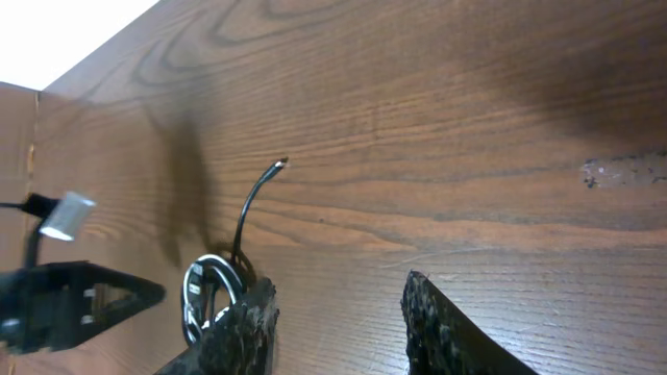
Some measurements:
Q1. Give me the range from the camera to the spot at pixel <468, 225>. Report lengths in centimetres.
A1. Estimated at 21.9 cm.

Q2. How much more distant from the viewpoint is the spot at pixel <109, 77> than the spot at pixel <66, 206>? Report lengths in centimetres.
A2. About 27.7 cm further away.

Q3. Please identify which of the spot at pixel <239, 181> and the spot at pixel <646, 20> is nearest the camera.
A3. The spot at pixel <646, 20>, it seems.

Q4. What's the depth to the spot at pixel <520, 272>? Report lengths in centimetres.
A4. It's roughly 19.9 cm from the lens.

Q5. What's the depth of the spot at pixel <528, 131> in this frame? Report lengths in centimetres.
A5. About 20.3 cm.

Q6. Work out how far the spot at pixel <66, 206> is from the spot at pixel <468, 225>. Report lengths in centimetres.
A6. It's about 34.0 cm.

